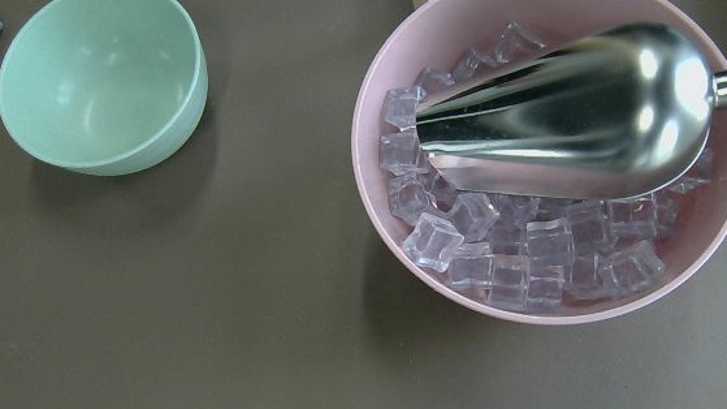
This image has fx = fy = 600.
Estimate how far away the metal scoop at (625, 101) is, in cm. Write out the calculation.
Real size ≈ 8.1 cm
Opposite edges: (601, 34), (658, 188)
Size in pixels = √((658 − 601)² + (188 − 34)²) = 164 px
Distance = focal length × real size / size in pixels = 600 × 8.1 / 164 = 29.6 cm
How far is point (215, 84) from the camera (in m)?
0.435
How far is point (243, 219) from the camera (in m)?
0.407
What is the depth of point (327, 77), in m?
0.429
